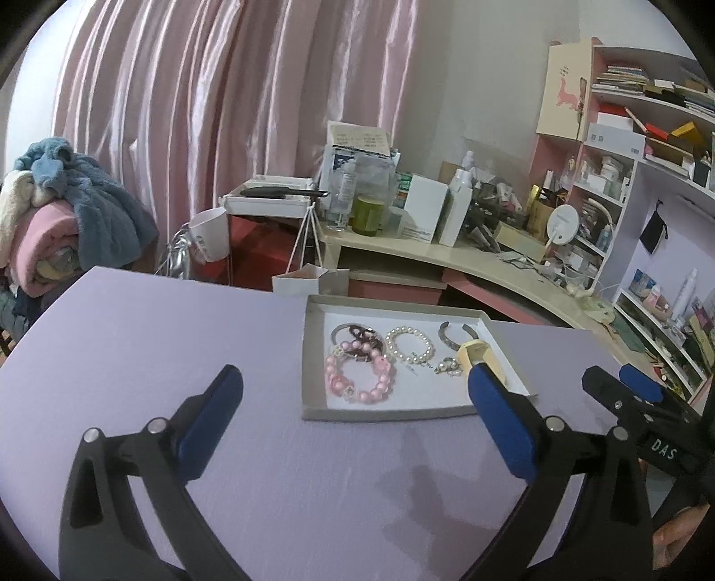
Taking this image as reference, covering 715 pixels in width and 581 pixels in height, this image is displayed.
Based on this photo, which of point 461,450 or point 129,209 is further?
point 129,209

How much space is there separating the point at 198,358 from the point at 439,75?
116.9 cm

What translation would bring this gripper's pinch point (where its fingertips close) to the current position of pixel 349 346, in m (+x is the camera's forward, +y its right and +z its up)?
(0.200, -0.008, -0.031)

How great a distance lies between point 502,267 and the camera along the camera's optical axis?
802 millimetres

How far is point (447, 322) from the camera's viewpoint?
42.0 centimetres

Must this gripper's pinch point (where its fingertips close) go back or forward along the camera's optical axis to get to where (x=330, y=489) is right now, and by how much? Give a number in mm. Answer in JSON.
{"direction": "forward", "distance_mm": 57}

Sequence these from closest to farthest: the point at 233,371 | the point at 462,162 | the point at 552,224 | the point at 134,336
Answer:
the point at 233,371 < the point at 134,336 < the point at 552,224 < the point at 462,162

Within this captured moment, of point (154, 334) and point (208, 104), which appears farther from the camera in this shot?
point (208, 104)

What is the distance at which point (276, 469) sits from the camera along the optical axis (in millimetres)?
194

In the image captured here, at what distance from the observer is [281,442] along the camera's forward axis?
0.716 feet

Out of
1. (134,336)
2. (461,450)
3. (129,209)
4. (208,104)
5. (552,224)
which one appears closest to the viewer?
(461,450)

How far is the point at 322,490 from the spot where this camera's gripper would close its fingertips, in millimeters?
146

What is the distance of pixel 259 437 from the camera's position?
217mm

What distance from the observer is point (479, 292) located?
2.467ft

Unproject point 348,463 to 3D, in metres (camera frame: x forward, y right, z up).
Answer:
(0.213, -0.007, -0.154)

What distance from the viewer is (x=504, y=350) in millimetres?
375

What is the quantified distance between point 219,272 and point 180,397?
20.14 inches

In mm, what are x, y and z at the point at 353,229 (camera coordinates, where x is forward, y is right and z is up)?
(743, -8, 174)

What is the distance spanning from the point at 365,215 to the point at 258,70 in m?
0.693

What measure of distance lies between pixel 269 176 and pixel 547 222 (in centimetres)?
110.1

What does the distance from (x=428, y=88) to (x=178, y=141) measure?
95.5 centimetres

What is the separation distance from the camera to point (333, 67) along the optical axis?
753 mm

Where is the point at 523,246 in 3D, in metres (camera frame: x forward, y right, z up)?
(0.892, 0.632, 0.175)

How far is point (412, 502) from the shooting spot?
0.186 meters

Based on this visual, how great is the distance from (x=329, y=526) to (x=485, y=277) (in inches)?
28.39

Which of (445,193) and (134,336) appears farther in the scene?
(445,193)

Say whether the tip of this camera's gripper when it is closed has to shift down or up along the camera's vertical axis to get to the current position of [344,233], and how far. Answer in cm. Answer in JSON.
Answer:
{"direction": "up", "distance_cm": 18.8}
